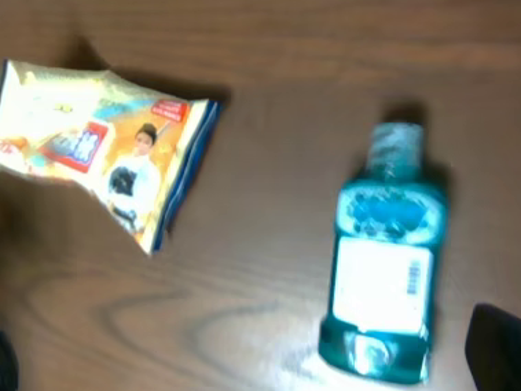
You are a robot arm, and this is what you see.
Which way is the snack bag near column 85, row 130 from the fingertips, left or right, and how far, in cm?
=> 11.9 cm to the left.
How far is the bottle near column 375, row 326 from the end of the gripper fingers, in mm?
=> Roughly 227 mm.
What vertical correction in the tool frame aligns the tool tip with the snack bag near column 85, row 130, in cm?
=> 3.5 cm down.
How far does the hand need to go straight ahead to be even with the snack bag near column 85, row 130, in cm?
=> Roughly 28.4 cm.
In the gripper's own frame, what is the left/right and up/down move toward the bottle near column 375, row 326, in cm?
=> 9.7 cm to the right; 13.1 cm down.
